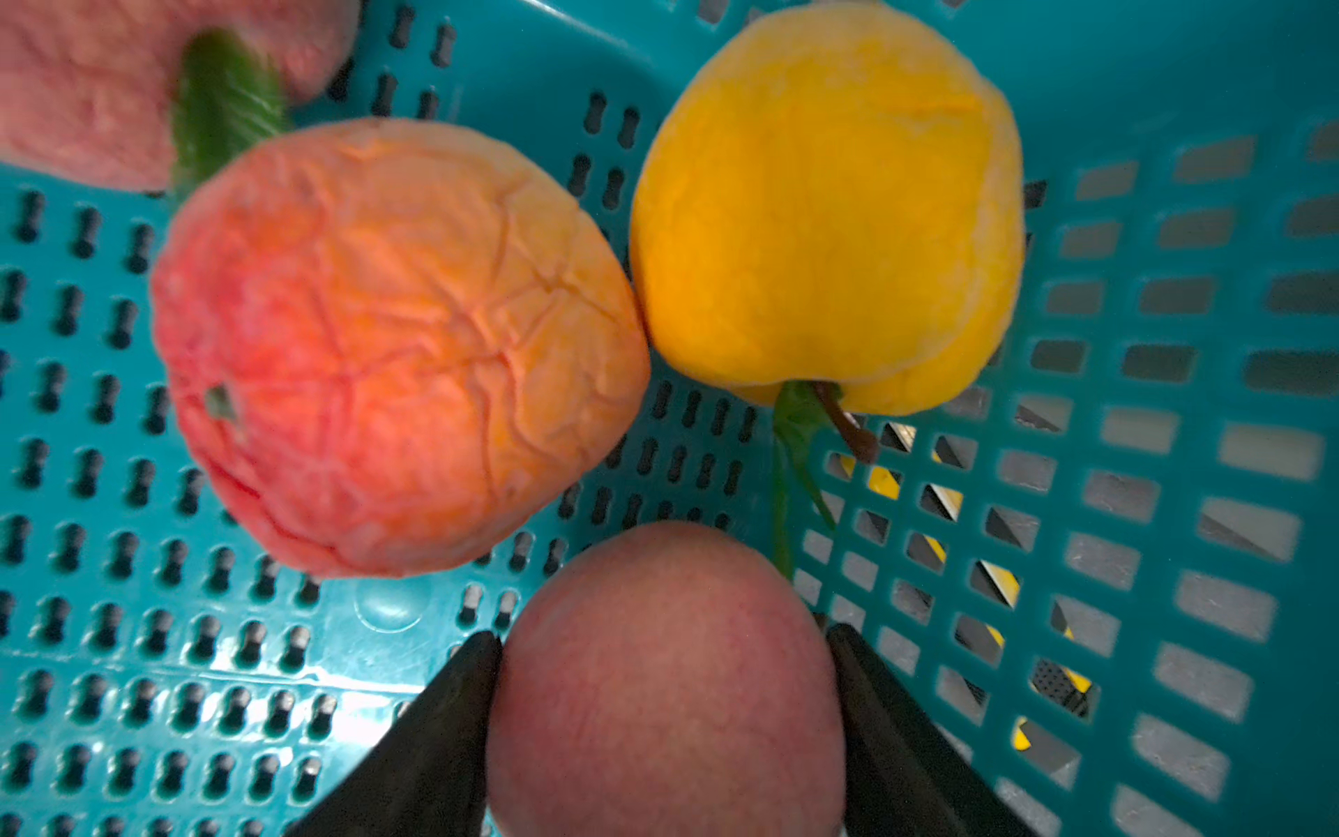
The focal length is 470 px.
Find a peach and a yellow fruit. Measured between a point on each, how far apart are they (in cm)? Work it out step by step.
Peach: pixel (666, 681), depth ≈ 7.0 cm
Yellow fruit: pixel (827, 211), depth ≈ 6.7 cm
Gap in the image plane ≈ 6.8 cm
Depth gap = 7.0 - 6.7 = 0.3 cm
Total distance = sqrt(gap in the image plane^2 + depth gap^2) = sqrt(6.8^2 + 0.3^2) = 6.8 cm
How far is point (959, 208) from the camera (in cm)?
6.8
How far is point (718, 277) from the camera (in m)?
0.074
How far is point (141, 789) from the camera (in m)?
0.105
